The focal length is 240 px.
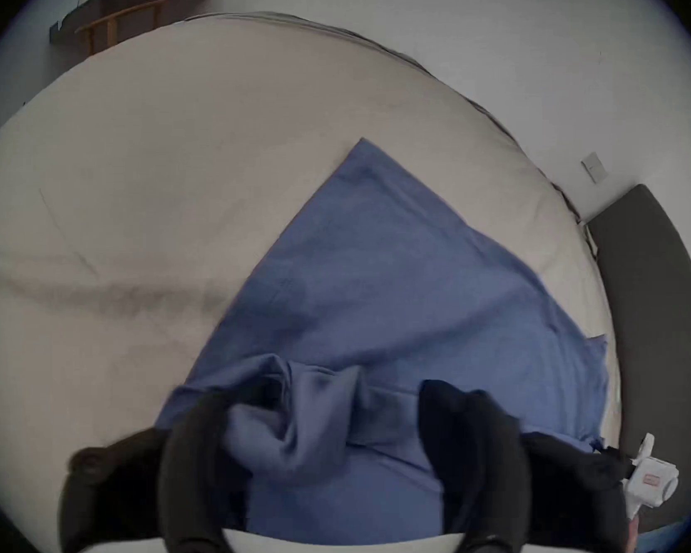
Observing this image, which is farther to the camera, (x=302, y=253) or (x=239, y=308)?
(x=302, y=253)

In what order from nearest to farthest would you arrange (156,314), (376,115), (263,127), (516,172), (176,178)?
(156,314) → (176,178) → (263,127) → (376,115) → (516,172)

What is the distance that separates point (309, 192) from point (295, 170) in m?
0.02

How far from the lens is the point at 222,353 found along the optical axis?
0.306ft

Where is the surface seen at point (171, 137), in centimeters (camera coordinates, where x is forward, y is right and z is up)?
(12.9, -13.4, 10.7)

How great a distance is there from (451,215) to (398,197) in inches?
2.42

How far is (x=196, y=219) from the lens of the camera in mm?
114

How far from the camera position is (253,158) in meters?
0.15

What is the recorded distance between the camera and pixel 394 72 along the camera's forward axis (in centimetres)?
44.0

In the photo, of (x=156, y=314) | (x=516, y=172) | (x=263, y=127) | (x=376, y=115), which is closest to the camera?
(x=156, y=314)

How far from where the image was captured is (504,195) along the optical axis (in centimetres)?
31.5

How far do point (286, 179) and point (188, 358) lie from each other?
0.408 ft

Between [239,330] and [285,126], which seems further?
[285,126]

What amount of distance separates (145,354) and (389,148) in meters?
0.26

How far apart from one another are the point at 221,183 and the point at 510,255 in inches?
11.07

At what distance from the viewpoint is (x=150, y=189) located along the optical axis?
0.11 meters

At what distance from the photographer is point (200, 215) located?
0.381 feet

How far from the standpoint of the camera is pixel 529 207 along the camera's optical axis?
367 millimetres

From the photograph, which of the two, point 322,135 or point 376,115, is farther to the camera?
point 376,115

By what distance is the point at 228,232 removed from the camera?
4.68 inches

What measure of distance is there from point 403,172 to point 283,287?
0.543 feet

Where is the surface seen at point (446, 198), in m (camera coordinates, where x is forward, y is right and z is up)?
(0.223, 0.105, 0.082)

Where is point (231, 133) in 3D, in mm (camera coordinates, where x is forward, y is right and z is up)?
(151, -90, 114)
